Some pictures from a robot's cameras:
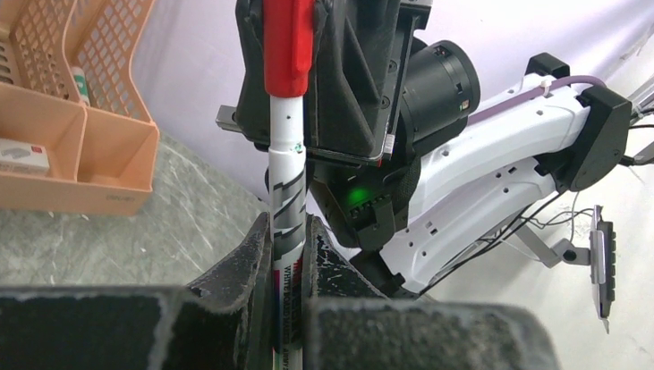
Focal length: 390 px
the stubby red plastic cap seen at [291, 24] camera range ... 8.5 cm
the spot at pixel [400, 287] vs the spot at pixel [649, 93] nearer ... The spot at pixel [400, 287]
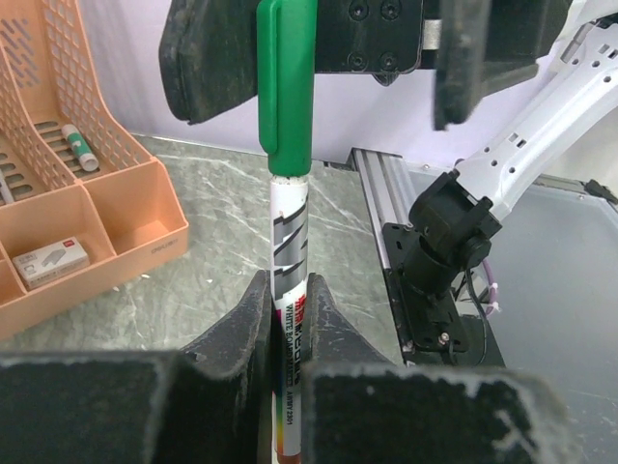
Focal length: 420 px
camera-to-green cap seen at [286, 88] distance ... 9.1 cm
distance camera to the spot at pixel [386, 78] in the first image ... 15.7 cm
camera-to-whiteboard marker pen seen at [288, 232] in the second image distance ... 10.6 cm
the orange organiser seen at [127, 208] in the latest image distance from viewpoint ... 45.9 cm
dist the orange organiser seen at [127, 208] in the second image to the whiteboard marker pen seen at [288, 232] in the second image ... 40.3 cm
